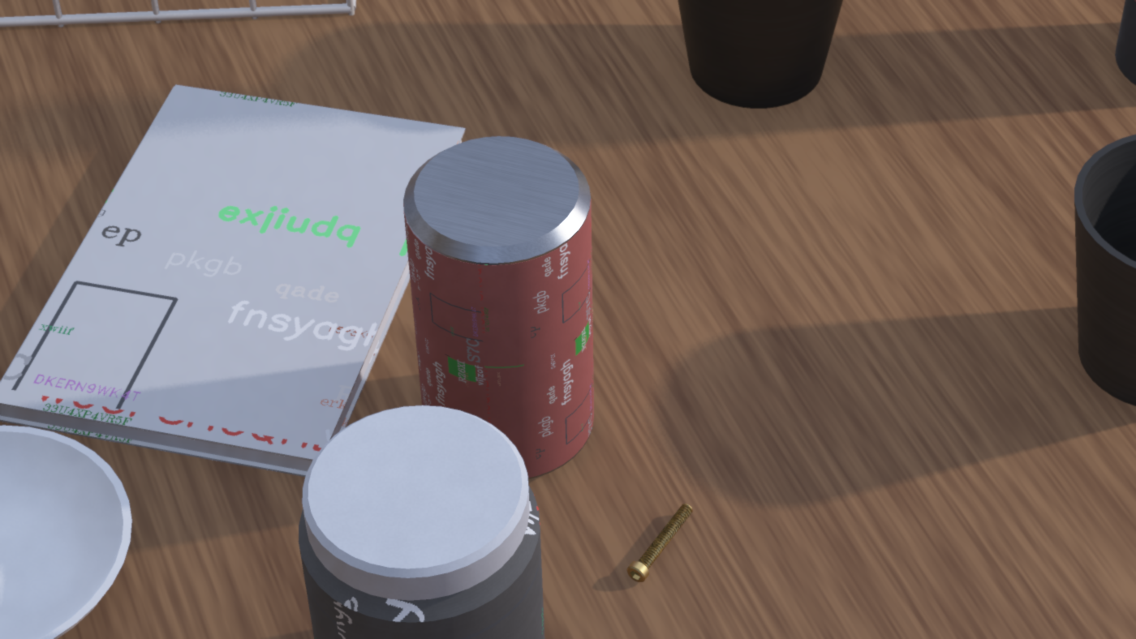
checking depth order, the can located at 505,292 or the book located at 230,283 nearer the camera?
can

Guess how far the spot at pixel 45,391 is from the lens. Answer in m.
0.875

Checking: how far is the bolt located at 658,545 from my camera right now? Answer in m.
0.822

